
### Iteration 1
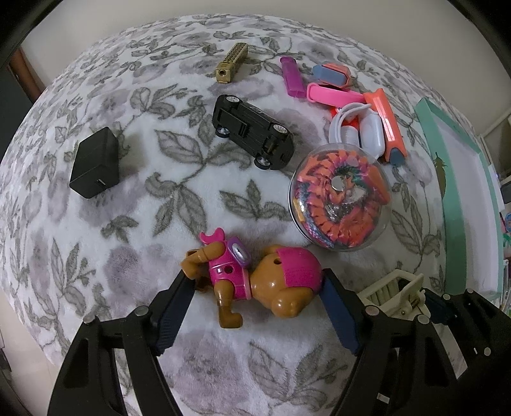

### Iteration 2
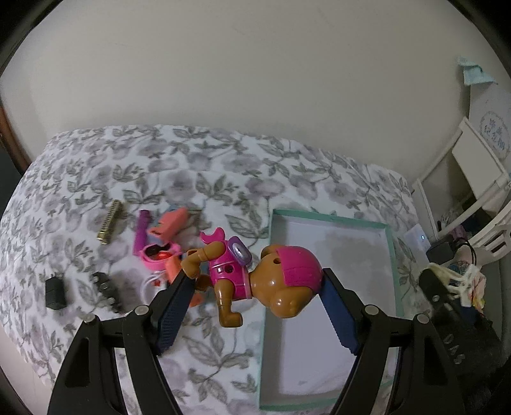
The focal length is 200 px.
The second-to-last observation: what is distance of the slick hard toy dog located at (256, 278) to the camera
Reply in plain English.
Approximately 0.098 meters.
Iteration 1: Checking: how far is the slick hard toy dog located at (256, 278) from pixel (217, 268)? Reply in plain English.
0.021 meters or so.
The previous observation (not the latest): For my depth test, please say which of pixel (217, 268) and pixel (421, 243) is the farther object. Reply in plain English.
pixel (421, 243)
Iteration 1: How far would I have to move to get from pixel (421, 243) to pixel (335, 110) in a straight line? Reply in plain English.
0.151 meters
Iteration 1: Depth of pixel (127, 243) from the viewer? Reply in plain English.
About 0.121 meters from the camera.
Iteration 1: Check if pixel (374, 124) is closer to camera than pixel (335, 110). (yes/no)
Yes.
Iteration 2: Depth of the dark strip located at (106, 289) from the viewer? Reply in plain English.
It's 0.201 meters away.
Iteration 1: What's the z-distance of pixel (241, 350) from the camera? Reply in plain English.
Its depth is about 0.108 meters.
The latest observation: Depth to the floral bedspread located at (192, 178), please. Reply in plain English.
0.334 meters from the camera.
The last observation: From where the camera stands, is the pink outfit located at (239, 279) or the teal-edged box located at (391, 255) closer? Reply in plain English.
The pink outfit is nearer the lens.
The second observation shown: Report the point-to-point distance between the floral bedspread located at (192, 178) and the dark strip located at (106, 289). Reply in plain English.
I'd say 0.235 meters.
